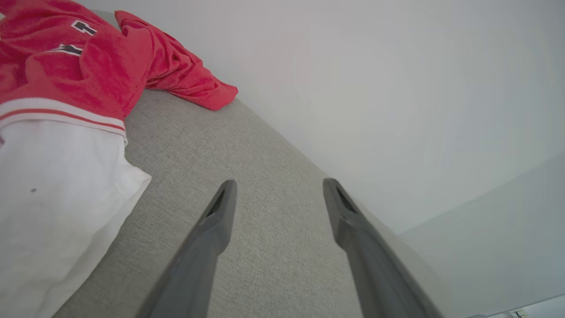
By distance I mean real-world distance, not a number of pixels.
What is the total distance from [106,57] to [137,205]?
138 millimetres

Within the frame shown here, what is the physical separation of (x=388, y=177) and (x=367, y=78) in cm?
34.9

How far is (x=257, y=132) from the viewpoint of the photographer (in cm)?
36.5

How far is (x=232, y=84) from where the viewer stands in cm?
54.5

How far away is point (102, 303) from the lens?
139 millimetres

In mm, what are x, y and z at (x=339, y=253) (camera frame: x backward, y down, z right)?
(-290, 137, 78)

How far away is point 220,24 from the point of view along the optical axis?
46.9cm

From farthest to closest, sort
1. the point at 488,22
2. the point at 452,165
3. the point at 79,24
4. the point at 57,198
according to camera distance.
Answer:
the point at 452,165 → the point at 488,22 → the point at 79,24 → the point at 57,198

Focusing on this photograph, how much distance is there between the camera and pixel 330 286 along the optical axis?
250 millimetres

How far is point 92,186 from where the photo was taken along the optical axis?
15.6 centimetres

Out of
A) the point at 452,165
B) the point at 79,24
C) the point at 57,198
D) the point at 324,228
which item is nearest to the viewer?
the point at 57,198

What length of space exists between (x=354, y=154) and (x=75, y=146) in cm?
63.5

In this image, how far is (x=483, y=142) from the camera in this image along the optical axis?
0.59 metres

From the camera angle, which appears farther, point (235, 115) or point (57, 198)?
point (235, 115)

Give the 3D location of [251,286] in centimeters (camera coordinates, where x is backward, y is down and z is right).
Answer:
(-19.9, 12.6, -2.8)

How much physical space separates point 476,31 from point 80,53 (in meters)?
0.70

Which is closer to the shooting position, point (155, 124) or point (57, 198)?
point (57, 198)

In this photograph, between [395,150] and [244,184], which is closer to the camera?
[244,184]

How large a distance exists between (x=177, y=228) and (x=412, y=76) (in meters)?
0.59

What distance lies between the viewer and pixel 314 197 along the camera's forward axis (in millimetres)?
336

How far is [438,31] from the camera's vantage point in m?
0.46

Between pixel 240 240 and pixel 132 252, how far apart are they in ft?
0.30

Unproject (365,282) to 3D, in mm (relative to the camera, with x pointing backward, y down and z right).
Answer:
(-60, 37, 24)
